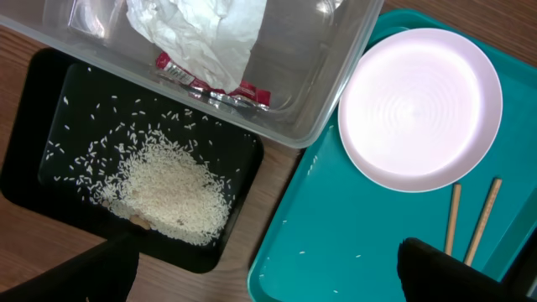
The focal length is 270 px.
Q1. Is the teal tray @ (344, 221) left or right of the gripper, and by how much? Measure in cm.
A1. It's 9.8 centimeters to the right.

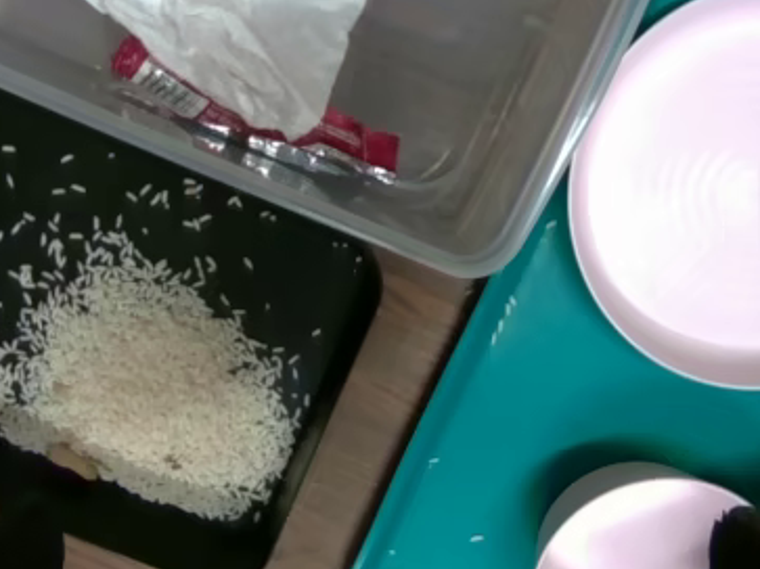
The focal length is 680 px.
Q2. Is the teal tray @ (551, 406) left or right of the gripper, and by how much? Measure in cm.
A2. It's 8.3 centimeters to the right.

